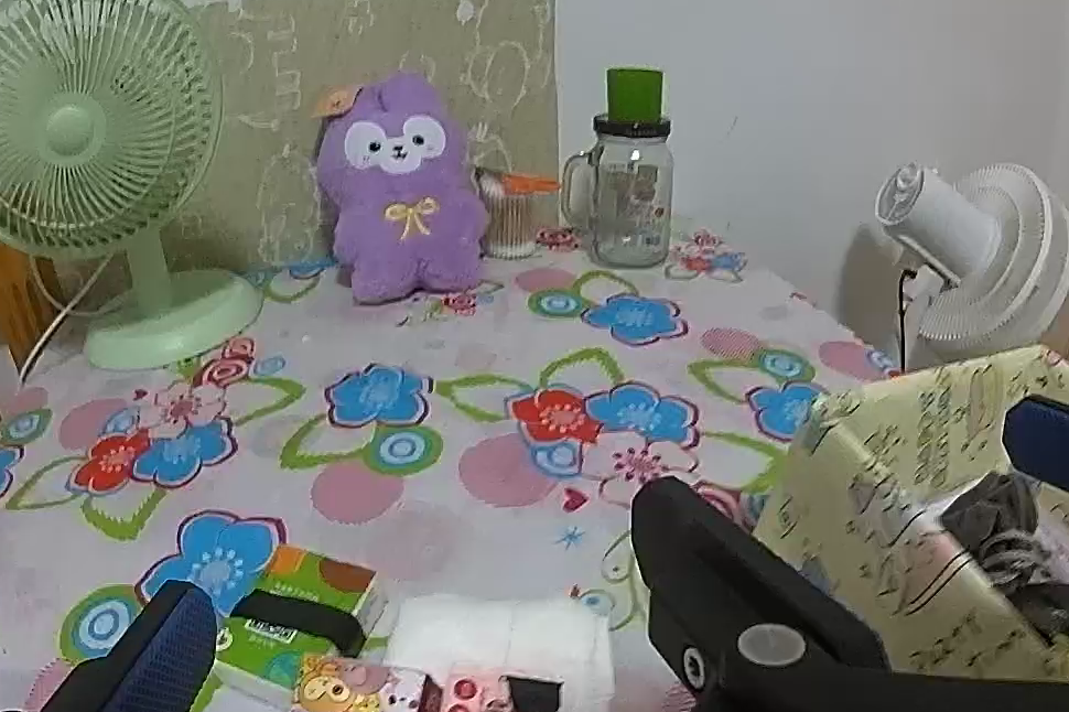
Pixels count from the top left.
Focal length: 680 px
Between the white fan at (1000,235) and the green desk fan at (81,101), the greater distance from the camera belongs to the white fan.
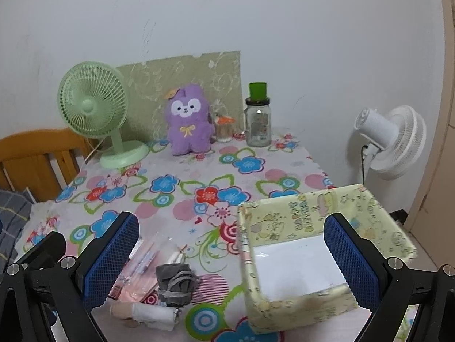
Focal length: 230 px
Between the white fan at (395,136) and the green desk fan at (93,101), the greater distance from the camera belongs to the white fan.
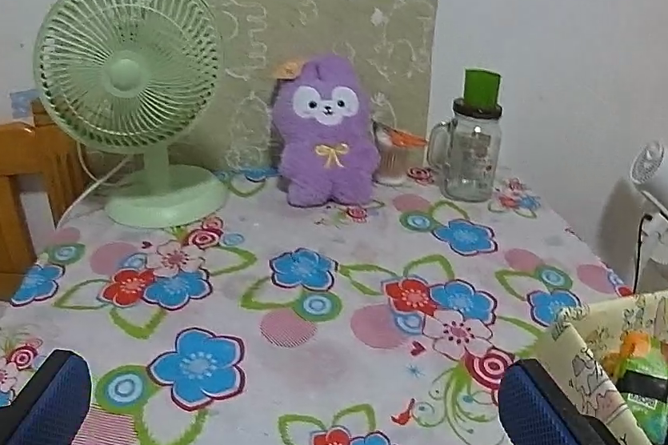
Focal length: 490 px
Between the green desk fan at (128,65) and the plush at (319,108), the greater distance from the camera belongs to the plush.
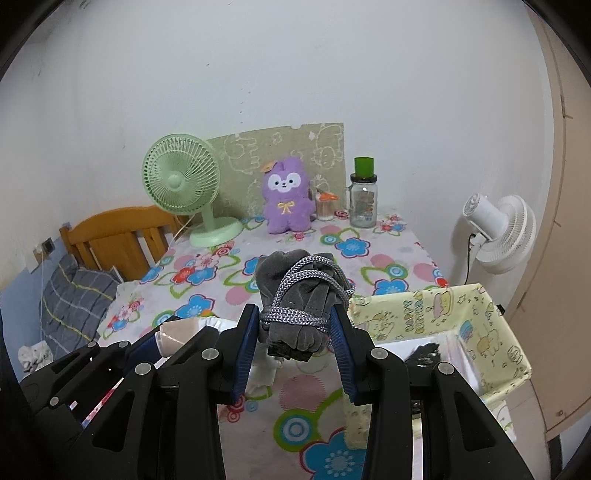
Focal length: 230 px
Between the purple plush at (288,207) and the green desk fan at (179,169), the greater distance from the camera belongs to the purple plush.
